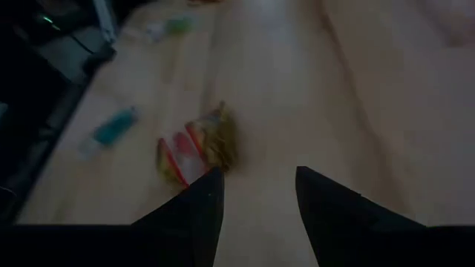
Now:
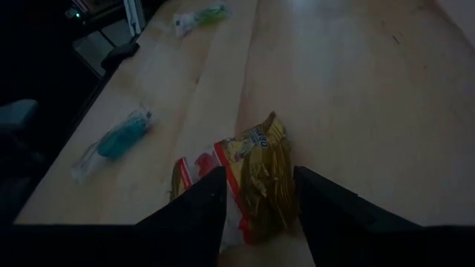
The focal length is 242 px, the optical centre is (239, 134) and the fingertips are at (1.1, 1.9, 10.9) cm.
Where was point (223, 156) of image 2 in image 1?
[192, 132]
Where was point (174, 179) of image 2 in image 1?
[158, 152]
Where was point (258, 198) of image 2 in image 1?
[213, 152]
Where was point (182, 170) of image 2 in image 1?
[164, 146]
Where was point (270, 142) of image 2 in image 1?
[222, 120]
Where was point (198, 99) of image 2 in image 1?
[170, 94]
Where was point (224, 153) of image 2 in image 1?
[192, 130]
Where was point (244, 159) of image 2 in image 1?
[205, 132]
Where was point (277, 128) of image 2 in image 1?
[226, 112]
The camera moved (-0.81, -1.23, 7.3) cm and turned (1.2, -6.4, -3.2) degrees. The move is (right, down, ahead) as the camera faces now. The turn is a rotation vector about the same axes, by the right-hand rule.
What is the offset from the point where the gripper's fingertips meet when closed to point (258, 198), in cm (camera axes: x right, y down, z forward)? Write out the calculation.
Same point in image 1: (213, 152)
Lens distortion: small
Corrected for the turn = (213, 152) rotated by (-1.2, 6.4, 3.2) degrees = (239, 156)
Parallax in y = 156 - 198 = -42 px
Pixels from centre = 156 - 134 = 22 px
Depth = (focal length * move down - pixels from centre * move ahead) / parallax = (242 * (-1.23) - 22 * 7.3) / (-42) = (-297.66 - 160.6) / (-42) = -458.26 / (-42) = 10.9 cm
Right of the camera = (x - centre x) * depth / focal length = (258 - 239) * 10.9 / 242 = 0.9 cm
Down from the camera = (y - centre y) * depth / focal length = (198 - 134) * 10.9 / 242 = 2.9 cm
From the fingertips = (right, down, depth) - fingertips = (0.9, 2.9, 10.9) - (1.1, 1.9, 10.9) = (-0.2, 1.0, 0.0) cm
Is that point where the fingertips would close? yes
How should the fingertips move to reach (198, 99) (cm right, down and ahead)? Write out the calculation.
Same point in image 1: (170, 94)
Lens distortion: small
Corrected for the turn = (170, 94) rotated by (-1.2, 6.4, 3.2) degrees = (201, 97)
Parallax in x = 201 - 198 = 3 px, too small to triangulate
Depth by eye: about 19.8 cm
Right of the camera = (x - centre x) * depth / focal length = (198 - 239) * 19.8 / 242 = -3.4 cm
Down from the camera = (y - centre y) * depth / focal length = (99 - 134) * 19.8 / 242 = -2.9 cm
From the fingertips = (right, down, depth) - fingertips = (-3.4, -2.9, 19.8) - (1.1, 1.9, 10.9) = (-4.5, -4.8, 8.9) cm
Is that point where the fingertips would close? no
